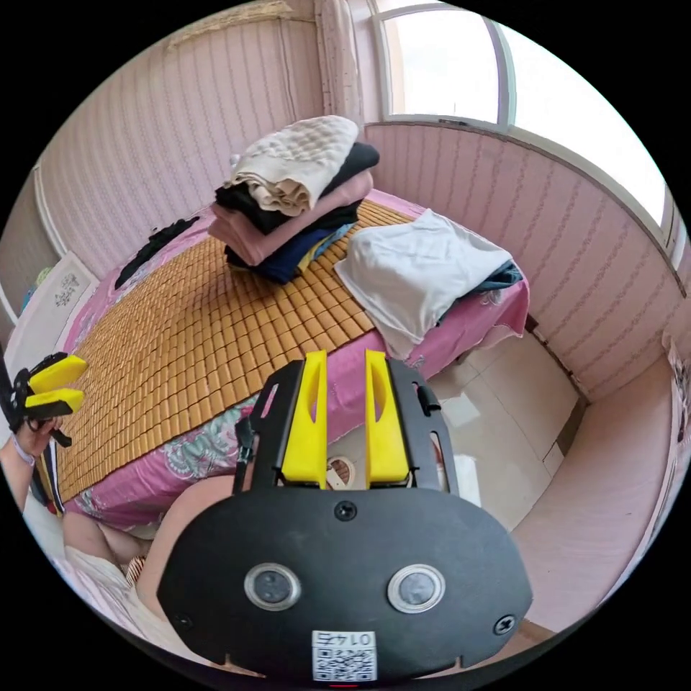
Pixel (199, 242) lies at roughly 76 cm from the camera.
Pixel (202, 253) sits 68 cm from the camera.
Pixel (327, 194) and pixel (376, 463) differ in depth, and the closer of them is pixel (376, 463).
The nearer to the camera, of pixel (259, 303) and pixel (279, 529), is pixel (279, 529).
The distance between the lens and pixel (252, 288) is 49 cm.
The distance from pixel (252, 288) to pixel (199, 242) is 67 cm.
